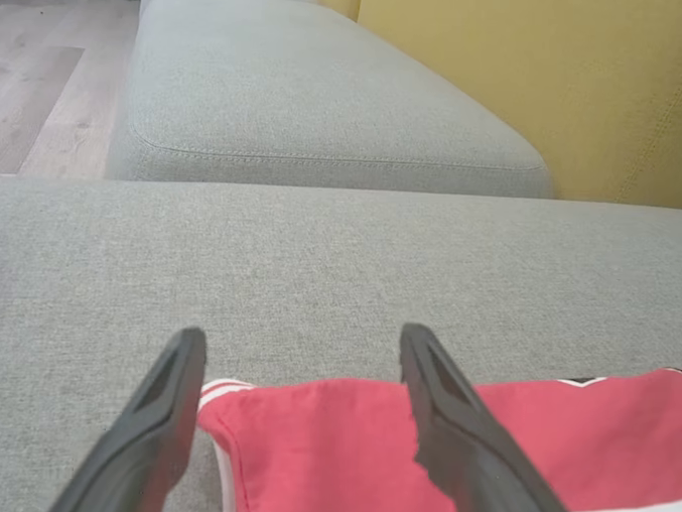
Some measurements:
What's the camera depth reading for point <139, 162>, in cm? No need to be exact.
~52 cm.

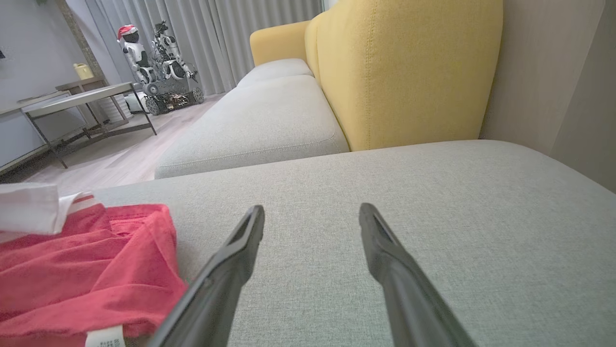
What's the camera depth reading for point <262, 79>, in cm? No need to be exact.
~157 cm.

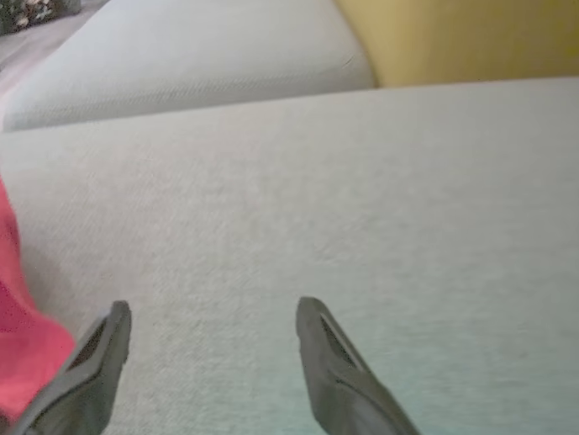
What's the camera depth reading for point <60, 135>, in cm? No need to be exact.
~38 cm.

